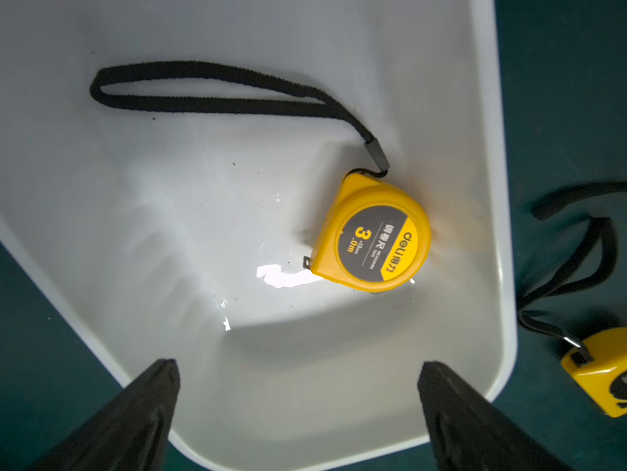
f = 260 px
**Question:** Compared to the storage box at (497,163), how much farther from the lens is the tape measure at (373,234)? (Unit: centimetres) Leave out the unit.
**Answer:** 4.8

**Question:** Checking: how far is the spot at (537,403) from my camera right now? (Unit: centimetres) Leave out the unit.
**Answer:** 23.5

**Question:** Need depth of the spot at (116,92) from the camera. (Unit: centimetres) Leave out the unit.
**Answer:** 12.1

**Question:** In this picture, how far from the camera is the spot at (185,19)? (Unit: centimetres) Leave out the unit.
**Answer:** 11.2

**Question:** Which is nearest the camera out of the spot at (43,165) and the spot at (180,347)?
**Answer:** spot at (43,165)

